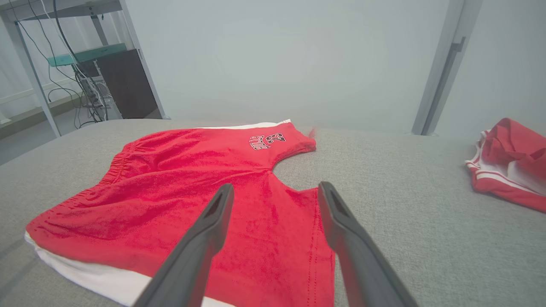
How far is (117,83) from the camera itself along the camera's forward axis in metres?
1.29

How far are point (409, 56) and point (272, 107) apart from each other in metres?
0.42

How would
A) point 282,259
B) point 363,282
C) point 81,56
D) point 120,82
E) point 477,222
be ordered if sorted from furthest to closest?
point 120,82 > point 81,56 > point 477,222 > point 282,259 > point 363,282

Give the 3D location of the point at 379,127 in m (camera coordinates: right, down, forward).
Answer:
(0.332, -0.136, 0.655)

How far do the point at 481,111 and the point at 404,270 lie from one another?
0.64m

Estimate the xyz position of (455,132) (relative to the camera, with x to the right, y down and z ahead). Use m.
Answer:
(0.533, -0.113, 0.601)

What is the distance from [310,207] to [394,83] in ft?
1.80

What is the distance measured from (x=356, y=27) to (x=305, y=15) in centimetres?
14.0

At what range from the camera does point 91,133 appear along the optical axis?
0.49 meters

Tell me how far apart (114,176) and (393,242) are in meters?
0.33

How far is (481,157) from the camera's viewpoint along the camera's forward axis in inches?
11.20

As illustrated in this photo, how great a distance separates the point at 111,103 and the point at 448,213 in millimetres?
1654

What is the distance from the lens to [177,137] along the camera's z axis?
1.175 ft

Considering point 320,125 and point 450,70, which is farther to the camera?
point 320,125

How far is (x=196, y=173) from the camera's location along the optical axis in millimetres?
259

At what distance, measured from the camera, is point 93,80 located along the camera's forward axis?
3.704 ft

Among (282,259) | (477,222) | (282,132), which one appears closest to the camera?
(282,259)

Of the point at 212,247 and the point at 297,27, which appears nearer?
the point at 212,247

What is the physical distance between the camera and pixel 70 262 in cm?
18.7

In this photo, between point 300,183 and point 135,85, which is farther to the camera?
point 135,85

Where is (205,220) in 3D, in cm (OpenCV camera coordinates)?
(-2.6, 1.9, 8.2)

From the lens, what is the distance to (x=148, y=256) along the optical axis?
18.2cm

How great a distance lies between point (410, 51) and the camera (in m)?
0.53
